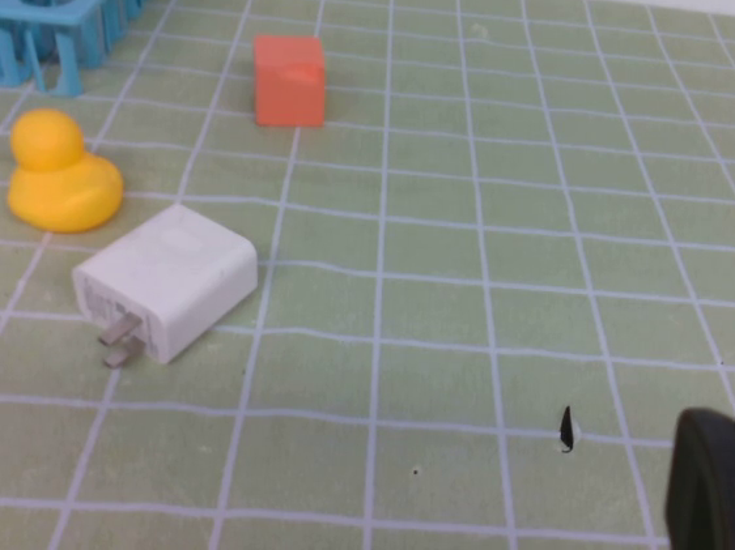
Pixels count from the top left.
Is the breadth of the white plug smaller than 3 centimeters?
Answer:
no
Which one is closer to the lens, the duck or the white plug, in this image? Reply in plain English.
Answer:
the white plug
